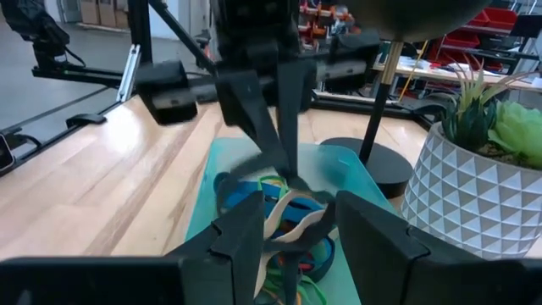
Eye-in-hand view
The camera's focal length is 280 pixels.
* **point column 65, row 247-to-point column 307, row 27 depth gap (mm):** 1882
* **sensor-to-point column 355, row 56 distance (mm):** 215
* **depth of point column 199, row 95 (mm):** 217
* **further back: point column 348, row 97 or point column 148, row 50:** point column 348, row 97
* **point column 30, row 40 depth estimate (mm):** 657
